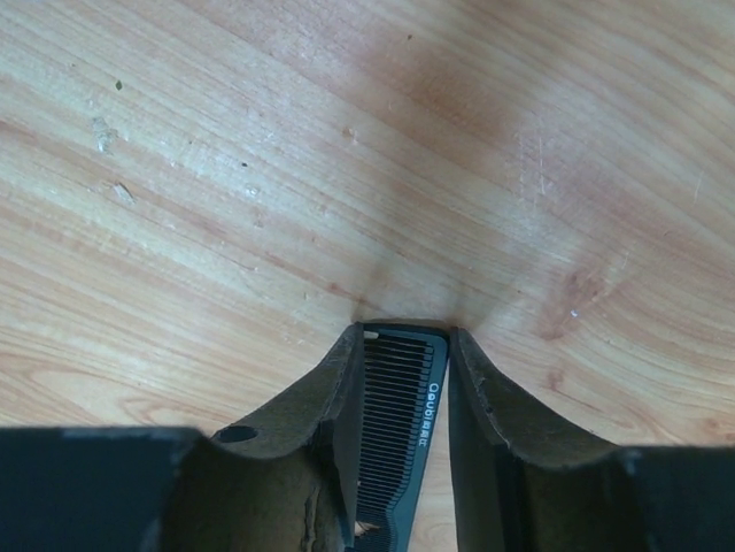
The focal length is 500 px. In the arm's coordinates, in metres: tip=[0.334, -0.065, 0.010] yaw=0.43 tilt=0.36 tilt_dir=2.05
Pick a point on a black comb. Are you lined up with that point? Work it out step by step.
Black comb: pixel (405, 350)
Where the gripper would land: (408, 338)
Error right in the image ≈ -0.001 m
Error up in the image ≈ -0.003 m
Image right, in the arm's axes = (cos(yaw), sin(yaw)) = (cos(0.43), sin(0.43)) = (0.909, 0.417)
Image up, in the arm's axes = (-sin(yaw), cos(yaw)) = (-0.417, 0.909)
Move = error right × image right + error up × image up = -0.001 × (0.909, 0.417) + (-0.003) × (-0.417, 0.909) = (0.000, -0.003) m
Target = tip + move = (0.334, -0.065) + (0.000, -0.003) = (0.334, -0.068) m
Distance to move = √(0.000² + (-0.003)²) = 0.003 m
Lined up (within 0.02 m)? 0.003 < 0.02, so yes
